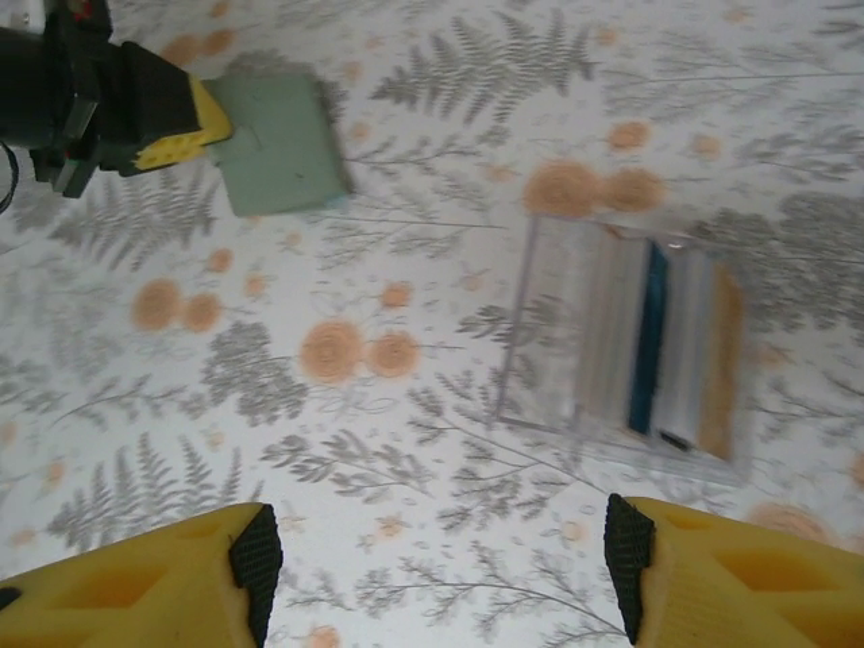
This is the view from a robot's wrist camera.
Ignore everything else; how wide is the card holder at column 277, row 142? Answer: 8.2 cm
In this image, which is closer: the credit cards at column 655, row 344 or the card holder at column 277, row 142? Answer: the credit cards
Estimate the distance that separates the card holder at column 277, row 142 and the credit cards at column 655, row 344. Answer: 26.8 cm
